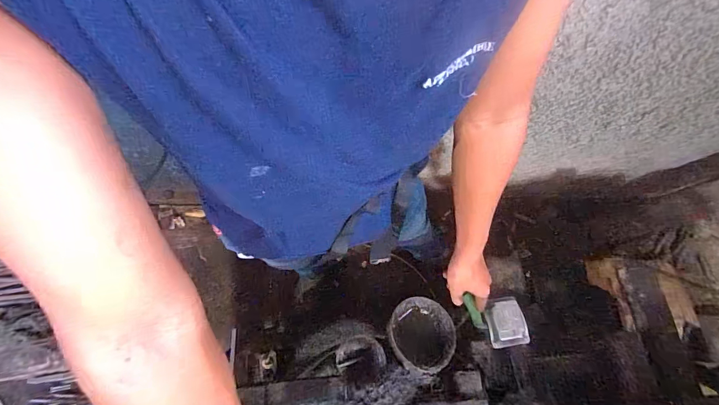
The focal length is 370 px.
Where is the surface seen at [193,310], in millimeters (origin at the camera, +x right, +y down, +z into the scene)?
(-124, 81, 275)

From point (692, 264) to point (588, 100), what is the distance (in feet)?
3.33

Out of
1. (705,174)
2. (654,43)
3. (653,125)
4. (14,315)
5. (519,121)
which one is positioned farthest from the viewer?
(705,174)

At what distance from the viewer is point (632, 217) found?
137.7 centimetres

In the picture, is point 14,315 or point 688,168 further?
point 688,168

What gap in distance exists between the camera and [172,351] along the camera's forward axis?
0.26 meters

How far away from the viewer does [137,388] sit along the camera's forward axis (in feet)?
0.79

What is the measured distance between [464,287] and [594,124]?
2.496 ft

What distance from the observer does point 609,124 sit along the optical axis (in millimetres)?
1039

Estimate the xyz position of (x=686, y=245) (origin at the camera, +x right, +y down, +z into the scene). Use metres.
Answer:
(1.306, 0.173, 1.470)

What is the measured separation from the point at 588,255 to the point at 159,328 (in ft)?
5.11

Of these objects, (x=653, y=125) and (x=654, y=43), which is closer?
(x=654, y=43)

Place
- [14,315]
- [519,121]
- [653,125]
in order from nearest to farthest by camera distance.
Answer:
1. [519,121]
2. [14,315]
3. [653,125]

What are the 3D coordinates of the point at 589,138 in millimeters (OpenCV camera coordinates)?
(687, -193, 1101)

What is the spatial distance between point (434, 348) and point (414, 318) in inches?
2.40

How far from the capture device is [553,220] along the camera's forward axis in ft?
4.68

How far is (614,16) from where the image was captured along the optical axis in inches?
27.36

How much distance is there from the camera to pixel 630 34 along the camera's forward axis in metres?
0.73

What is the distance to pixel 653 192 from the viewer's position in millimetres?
1325

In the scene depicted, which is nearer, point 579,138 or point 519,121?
point 519,121

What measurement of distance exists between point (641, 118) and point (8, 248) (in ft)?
4.23

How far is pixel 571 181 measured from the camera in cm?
137.2

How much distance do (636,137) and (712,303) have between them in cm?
75.4
